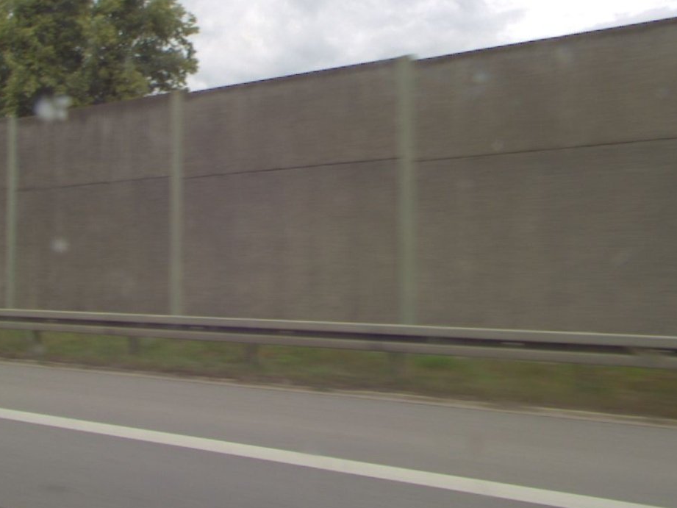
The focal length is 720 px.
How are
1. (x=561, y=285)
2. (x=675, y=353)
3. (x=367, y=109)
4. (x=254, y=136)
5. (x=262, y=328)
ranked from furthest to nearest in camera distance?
1. (x=254, y=136)
2. (x=367, y=109)
3. (x=561, y=285)
4. (x=262, y=328)
5. (x=675, y=353)

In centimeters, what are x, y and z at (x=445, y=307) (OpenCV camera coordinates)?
(141, 70, 1021)

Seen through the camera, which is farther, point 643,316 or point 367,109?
point 367,109

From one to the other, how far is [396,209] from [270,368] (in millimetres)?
2923

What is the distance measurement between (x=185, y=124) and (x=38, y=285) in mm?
4328

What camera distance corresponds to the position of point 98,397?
761cm

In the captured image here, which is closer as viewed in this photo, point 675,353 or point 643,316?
point 675,353

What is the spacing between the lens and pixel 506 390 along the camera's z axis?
8171mm

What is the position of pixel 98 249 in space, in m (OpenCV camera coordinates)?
(-4.34, -0.07, 12.60)

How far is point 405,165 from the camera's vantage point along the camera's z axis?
34.5ft

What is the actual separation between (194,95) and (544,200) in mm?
5770

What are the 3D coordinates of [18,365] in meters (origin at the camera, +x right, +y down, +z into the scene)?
(-4.61, 1.56, 9.85)

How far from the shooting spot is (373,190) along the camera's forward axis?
1066 cm

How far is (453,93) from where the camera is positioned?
33.8ft

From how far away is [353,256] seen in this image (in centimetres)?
1073

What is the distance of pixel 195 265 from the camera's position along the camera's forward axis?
11.8 metres

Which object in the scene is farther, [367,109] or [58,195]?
[58,195]

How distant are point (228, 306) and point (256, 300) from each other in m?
0.51

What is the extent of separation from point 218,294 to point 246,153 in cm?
223

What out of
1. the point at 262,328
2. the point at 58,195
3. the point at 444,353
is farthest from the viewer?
the point at 58,195

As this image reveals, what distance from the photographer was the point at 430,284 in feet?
33.7

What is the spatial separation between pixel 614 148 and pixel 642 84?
0.78 meters

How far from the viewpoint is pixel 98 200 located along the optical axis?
1261 centimetres
